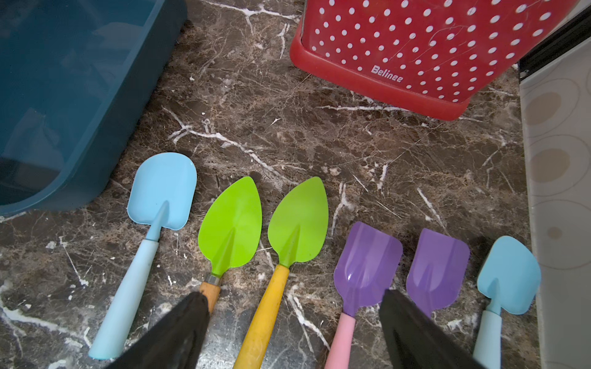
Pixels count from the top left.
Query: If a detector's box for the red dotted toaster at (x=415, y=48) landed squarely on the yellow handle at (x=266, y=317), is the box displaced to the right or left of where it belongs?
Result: left
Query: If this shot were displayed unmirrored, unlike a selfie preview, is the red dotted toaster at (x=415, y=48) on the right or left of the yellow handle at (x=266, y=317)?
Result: right
